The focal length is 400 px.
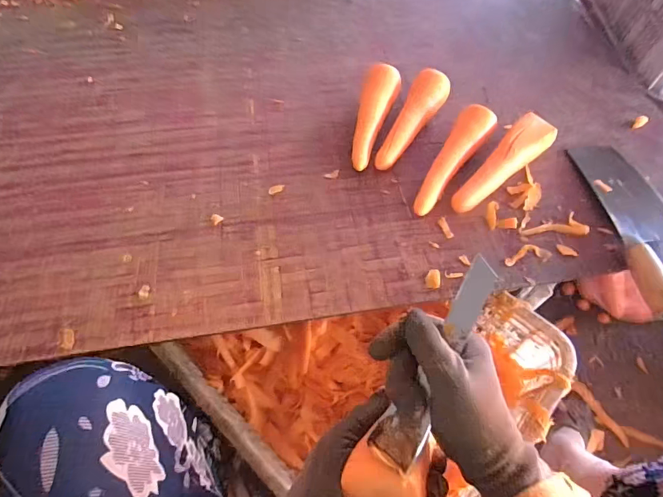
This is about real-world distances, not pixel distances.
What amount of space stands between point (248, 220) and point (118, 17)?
540 mm

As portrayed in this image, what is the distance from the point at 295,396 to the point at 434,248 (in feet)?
0.961

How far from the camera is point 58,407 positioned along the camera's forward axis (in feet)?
1.042

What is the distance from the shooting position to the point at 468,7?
741 mm

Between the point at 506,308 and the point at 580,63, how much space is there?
0.460 m

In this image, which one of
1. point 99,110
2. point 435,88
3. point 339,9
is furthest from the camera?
point 339,9

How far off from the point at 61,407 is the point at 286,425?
0.308 m

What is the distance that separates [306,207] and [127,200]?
227 millimetres

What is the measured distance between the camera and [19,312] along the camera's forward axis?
1.459 ft

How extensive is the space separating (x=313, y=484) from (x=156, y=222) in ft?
1.165

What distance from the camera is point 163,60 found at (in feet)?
2.190

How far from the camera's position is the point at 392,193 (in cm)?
51.7

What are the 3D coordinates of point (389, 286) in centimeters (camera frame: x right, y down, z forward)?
(6.8, 4.3, 44.8)

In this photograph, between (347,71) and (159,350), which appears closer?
(159,350)

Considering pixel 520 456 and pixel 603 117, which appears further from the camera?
pixel 603 117

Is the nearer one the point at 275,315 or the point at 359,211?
the point at 275,315

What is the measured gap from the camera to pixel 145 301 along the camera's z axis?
0.447m

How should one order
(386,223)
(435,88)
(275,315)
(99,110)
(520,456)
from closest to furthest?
(520,456)
(275,315)
(386,223)
(435,88)
(99,110)

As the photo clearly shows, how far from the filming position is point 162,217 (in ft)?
1.675

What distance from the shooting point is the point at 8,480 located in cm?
29.5

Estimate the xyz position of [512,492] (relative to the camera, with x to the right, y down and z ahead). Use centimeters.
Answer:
(12.4, 16.6, 26.0)

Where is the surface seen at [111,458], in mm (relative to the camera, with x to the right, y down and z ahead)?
(-163, 157, 309)

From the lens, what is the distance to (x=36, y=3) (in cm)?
77.7
